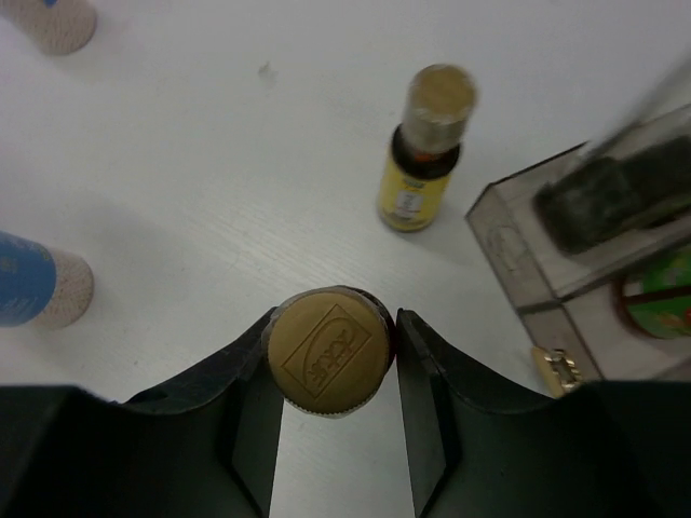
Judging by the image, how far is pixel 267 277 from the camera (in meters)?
0.311

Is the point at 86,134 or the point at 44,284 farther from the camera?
the point at 86,134

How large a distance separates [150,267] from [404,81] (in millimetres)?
244

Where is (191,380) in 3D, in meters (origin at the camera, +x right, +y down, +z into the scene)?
(-0.029, 0.024, 0.082)

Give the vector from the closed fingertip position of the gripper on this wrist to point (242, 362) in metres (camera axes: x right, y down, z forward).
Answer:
(-0.022, 0.002, -0.057)

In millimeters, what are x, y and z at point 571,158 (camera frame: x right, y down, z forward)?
(140, -61, 258)

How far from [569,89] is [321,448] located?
12.93 inches

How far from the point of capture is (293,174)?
32.7 centimetres

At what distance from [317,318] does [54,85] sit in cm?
38.2

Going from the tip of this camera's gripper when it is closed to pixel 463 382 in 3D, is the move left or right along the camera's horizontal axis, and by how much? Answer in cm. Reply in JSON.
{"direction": "right", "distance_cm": 2.2}

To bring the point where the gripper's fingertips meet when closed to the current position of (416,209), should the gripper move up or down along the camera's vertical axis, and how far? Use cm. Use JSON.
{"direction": "up", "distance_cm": 5.0}

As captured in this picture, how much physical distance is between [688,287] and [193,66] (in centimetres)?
37.5

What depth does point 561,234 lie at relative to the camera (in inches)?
11.36

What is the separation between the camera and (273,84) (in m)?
0.343

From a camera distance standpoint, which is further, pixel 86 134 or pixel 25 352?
pixel 86 134

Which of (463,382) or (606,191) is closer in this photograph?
(463,382)

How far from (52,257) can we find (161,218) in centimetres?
7.6

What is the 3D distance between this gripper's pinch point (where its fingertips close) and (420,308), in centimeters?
16.4

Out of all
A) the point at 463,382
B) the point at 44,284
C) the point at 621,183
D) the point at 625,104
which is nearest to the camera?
the point at 463,382

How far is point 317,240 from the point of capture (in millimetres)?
316

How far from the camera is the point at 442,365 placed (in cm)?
8.9

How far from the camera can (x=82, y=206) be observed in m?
0.328

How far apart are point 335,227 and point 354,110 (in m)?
0.096

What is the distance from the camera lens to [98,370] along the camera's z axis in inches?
11.92

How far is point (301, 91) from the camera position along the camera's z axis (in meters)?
0.341

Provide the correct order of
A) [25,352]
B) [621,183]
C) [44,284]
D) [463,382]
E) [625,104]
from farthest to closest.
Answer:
1. [625,104]
2. [25,352]
3. [44,284]
4. [621,183]
5. [463,382]

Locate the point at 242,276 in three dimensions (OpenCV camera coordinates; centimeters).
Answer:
(-7.3, 1.4, 31.2)
